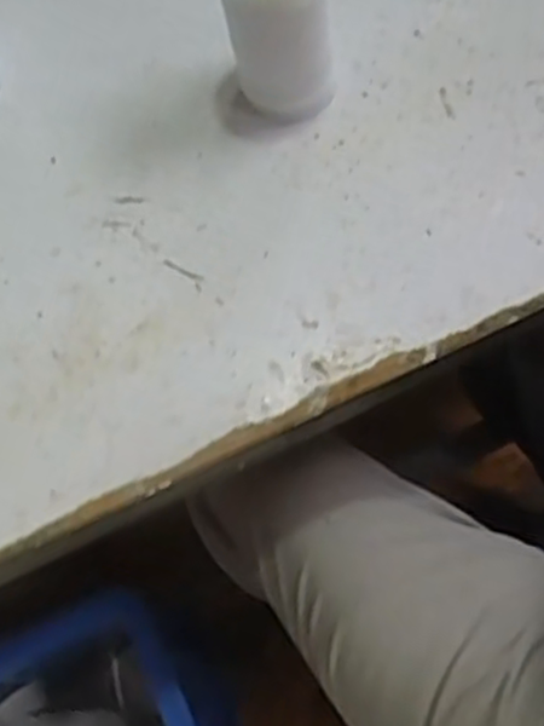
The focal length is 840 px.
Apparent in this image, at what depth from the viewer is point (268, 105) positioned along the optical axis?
0.497 meters

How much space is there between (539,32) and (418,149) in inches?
4.52

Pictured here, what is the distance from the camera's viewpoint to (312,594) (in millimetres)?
552

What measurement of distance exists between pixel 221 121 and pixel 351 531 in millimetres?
273

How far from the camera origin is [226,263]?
477 millimetres

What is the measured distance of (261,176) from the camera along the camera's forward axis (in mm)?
497

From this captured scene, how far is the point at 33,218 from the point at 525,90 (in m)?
0.312

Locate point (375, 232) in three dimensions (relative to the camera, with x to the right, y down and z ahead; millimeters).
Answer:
(60, -77, 481)

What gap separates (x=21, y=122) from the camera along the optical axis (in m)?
0.513

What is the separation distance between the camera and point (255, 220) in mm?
485

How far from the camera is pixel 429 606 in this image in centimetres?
51.5

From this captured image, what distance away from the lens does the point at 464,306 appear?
464mm

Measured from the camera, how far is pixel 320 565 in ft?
1.808

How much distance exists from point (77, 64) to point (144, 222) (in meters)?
0.126

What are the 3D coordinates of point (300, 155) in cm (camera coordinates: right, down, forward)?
(1.7, -12.7, 49.9)

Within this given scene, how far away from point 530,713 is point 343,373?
0.205 metres

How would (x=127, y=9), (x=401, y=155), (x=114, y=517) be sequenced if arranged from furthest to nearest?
(x=127, y=9) → (x=401, y=155) → (x=114, y=517)

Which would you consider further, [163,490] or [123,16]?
[123,16]

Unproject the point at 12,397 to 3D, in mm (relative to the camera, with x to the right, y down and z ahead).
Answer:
(-141, 17, 461)

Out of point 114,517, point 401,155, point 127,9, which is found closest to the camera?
point 114,517

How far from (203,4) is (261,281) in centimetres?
21.7

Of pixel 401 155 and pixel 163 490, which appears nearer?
pixel 163 490

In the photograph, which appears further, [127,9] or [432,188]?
[127,9]
